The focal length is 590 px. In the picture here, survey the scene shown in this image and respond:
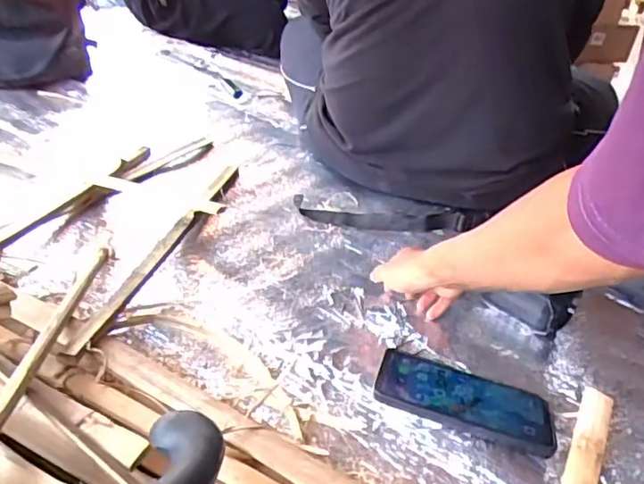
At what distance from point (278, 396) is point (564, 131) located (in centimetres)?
66.3

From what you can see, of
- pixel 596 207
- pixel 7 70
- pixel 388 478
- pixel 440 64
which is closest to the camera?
pixel 596 207

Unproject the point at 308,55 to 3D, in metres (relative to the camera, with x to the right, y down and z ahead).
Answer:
(-0.026, -0.353, 1.116)

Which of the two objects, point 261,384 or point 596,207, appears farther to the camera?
point 261,384

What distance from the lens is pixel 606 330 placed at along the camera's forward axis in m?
0.71

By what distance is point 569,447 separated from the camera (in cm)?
53.8

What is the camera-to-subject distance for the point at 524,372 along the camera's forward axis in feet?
2.08

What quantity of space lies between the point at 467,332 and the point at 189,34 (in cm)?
133.9

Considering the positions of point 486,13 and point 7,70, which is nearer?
point 486,13

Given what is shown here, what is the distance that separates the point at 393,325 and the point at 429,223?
0.24 m

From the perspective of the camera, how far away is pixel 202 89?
1315 millimetres

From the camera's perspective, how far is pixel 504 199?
3.030 feet

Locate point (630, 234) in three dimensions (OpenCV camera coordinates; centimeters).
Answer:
(13.5, -0.3, 25.7)

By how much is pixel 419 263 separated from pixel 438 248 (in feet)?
0.11

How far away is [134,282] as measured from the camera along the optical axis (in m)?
0.61

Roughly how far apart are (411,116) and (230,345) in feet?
1.56

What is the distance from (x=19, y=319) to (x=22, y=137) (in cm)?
52.6

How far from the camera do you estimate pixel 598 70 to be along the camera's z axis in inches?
62.26

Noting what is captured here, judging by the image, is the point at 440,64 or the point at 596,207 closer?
the point at 596,207

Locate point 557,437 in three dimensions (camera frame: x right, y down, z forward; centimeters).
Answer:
(22.5, 18.6, 56.3)

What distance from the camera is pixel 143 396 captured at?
1.646 feet

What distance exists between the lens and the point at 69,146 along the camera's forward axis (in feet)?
3.07

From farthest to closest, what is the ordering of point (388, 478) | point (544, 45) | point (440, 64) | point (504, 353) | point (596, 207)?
point (544, 45), point (440, 64), point (504, 353), point (388, 478), point (596, 207)
